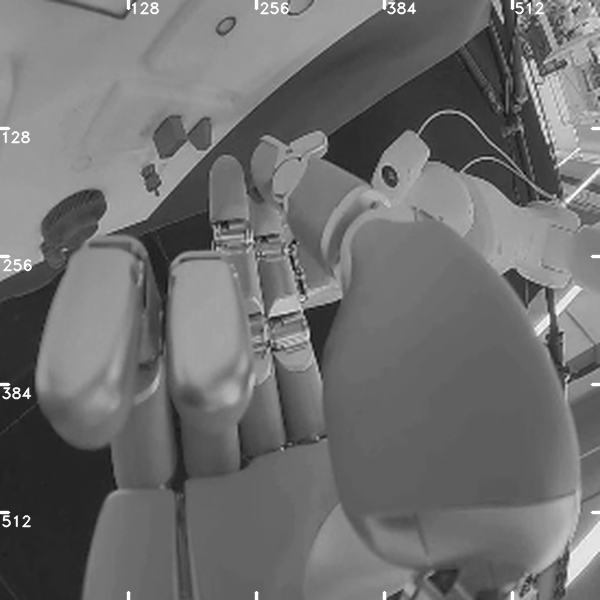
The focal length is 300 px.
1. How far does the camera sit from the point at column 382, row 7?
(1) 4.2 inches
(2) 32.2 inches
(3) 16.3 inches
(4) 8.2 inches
(4)
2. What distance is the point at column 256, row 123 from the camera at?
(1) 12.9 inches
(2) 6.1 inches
(1)
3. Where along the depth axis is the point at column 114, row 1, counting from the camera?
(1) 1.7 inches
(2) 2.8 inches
(2)
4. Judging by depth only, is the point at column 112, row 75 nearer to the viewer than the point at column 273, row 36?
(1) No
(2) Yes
(2)
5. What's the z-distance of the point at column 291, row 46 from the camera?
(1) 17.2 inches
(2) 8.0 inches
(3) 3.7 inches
(2)
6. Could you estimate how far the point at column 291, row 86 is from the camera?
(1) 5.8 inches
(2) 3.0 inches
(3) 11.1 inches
(3)
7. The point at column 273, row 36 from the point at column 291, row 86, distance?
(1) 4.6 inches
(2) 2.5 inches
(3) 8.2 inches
(1)
